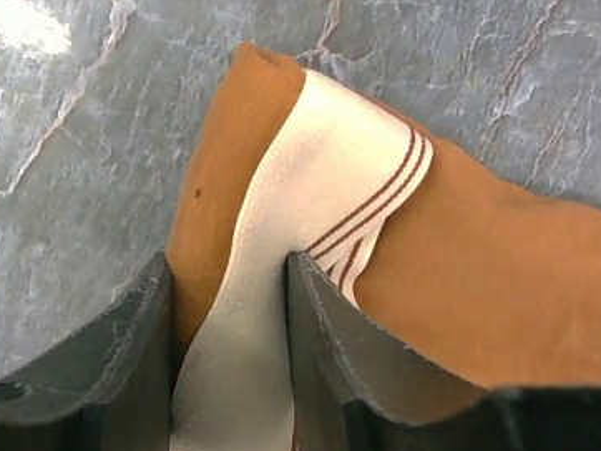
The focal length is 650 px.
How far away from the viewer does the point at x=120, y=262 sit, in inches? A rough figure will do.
6 inches.
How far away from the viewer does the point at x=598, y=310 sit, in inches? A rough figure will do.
7 inches.
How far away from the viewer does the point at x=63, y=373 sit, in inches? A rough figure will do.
3 inches.
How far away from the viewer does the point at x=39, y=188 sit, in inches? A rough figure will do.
6 inches.
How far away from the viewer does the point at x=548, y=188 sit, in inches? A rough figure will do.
7 inches.
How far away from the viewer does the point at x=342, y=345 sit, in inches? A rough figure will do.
4 inches.
